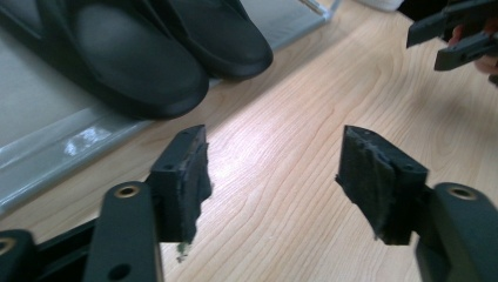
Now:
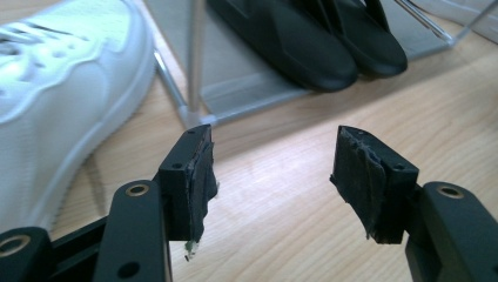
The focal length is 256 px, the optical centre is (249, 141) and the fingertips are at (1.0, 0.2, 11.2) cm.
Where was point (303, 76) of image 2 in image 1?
[135, 107]
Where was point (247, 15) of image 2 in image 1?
[39, 36]
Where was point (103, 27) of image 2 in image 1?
out of view
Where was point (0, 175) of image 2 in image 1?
out of view
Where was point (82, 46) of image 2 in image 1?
out of view
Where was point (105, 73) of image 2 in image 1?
out of view
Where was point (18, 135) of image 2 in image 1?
out of view
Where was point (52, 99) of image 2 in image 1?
out of view
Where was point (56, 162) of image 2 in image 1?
out of view
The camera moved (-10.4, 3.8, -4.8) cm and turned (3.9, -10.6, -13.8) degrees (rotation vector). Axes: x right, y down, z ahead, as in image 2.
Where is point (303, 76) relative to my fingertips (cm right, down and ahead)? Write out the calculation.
Match in image 1: (135, 107)
Lens distortion: small
Corrected for the turn = (135, 107) rotated by (-3.9, 10.6, 13.8) degrees = (197, 107)
Disparity in x = 197 - 303 = -106 px
Pixels from centre = 197 - 249 = -52 px
Depth = (focal length * move right - pixels from centre * move ahead) / disparity = (256 * (-10.4) - (-52) * (-4.8)) / (-106) = (-2662.4 - 249.6) / (-106) = -2912 / (-106) = 27.5 cm
Right of the camera = (x - centre x) * depth / focal length = (303 - 249) * 27.5 / 256 = 5.8 cm
Down from the camera = (y - centre y) * depth / focal length = (76 - 141) * 27.5 / 256 = -7.0 cm
From the fingertips = (right, down, depth) - fingertips = (5.8, -7.0, 27.5) - (1.0, 0.2, 11.2) = (4.8, -7.2, 16.3) cm
Between the fingers? no
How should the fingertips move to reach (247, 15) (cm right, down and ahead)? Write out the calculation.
Match in image 1: (39, 36)
Lens distortion: small
Corrected for the turn = (39, 36) rotated by (-3.9, 10.6, 13.8) degrees = (136, 31)
Disparity in x = 136 - 247 = -111 px
Pixels from centre = 136 - 249 = -113 px
Depth = (focal length * move right - pixels from centre * move ahead) / disparity = (256 * (-10.4) - (-113) * (-4.8)) / (-111) = (-2662.4 - 542.4) / (-111) = -3204.8 / (-111) = 28.9 cm
Right of the camera = (x - centre x) * depth / focal length = (247 - 249) * 28.9 / 256 = -0.2 cm
Down from the camera = (y - centre y) * depth / focal length = (15 - 141) * 28.9 / 256 = -14.2 cm
From the fingertips = (right, down, depth) - fingertips = (-0.2, -14.2, 28.9) - (1.0, 0.2, 11.2) = (-1.2, -14.4, 17.7) cm
Between the fingers? no
